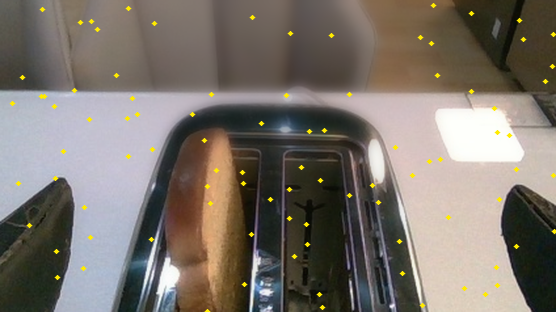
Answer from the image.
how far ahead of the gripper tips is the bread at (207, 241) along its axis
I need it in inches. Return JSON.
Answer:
{"answer_in": 3.9}
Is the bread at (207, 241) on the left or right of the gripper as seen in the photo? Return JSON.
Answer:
{"answer": "left"}
